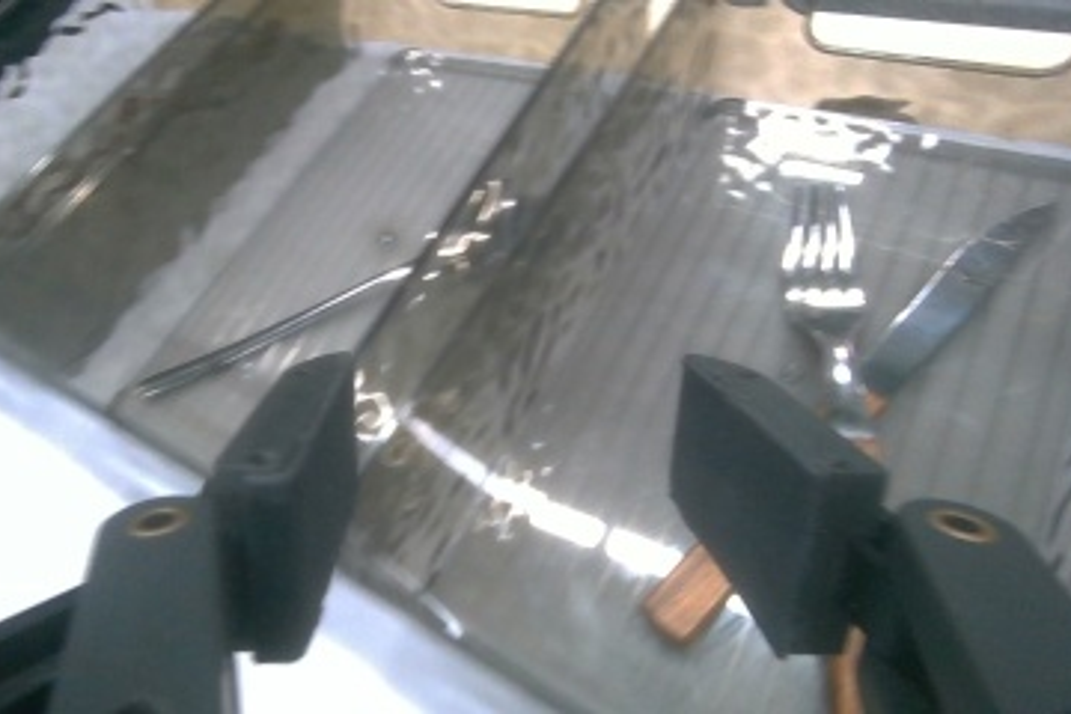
Prompt: Quick check: width of the knife blade seen at (956, 293)? In cm, please.
Response: 1.7 cm

